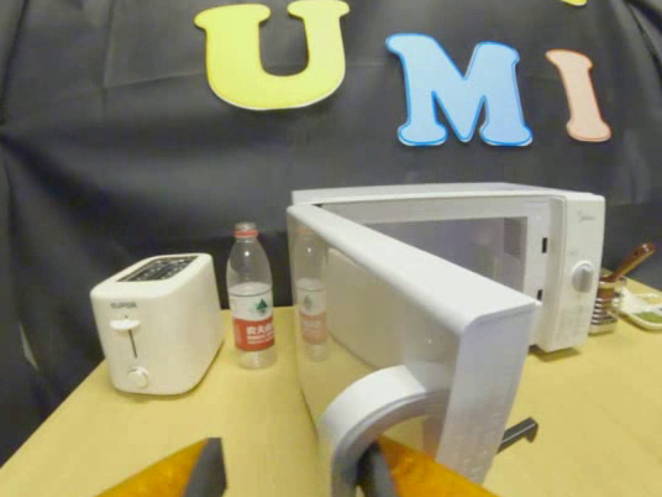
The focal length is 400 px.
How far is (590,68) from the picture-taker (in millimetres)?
886

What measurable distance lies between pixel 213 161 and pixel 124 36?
428 mm

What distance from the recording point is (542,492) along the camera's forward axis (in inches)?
10.60

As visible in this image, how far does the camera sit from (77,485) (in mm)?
273

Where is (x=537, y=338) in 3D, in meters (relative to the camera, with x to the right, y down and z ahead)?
(0.333, 0.156, 0.553)

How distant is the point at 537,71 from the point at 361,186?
0.638m

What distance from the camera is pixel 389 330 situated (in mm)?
173

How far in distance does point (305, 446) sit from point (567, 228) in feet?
1.506

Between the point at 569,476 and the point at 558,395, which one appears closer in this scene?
the point at 569,476

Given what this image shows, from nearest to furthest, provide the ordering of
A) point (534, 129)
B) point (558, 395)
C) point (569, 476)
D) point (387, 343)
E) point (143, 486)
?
point (143, 486) < point (387, 343) < point (569, 476) < point (558, 395) < point (534, 129)

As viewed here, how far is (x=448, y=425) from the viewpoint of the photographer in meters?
0.127

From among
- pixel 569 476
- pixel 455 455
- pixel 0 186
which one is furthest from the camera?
pixel 0 186

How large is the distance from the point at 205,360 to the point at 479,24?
3.525 feet

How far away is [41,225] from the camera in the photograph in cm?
70.3

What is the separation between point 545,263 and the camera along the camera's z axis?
1.704 feet

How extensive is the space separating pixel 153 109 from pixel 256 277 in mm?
483

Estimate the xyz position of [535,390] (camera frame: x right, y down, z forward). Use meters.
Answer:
(0.287, 0.213, 0.458)

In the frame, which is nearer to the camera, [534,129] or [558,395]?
[558,395]

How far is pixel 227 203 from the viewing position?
0.780 m

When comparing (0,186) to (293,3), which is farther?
(293,3)

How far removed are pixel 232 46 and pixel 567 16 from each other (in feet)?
3.370

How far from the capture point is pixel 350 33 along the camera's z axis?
30.80 inches

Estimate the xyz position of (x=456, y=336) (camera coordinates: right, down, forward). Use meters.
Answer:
(0.041, 0.032, 0.121)
